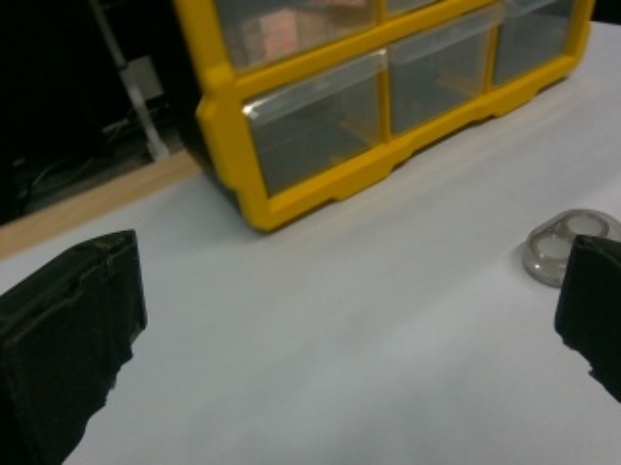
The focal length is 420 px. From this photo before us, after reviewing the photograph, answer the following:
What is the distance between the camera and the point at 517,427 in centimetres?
20.3

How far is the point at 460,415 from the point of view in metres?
0.211

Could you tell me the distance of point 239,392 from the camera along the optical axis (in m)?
0.237

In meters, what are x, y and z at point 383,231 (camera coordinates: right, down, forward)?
(0.054, -0.001, 0.316)

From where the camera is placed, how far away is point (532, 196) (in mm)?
321

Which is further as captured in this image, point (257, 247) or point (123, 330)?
point (257, 247)

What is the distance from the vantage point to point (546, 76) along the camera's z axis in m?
0.420

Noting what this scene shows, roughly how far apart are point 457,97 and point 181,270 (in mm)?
282

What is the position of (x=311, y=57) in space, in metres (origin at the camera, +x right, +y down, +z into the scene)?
(0.001, -0.115, 0.275)

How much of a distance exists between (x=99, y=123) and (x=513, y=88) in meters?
1.665

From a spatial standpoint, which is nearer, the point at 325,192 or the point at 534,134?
the point at 325,192

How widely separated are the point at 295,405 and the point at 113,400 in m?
0.108

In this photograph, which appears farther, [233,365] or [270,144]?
[270,144]

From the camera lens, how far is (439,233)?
307mm

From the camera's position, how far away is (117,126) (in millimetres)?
1799

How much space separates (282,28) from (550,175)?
0.238 m

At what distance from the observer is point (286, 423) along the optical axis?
220 mm
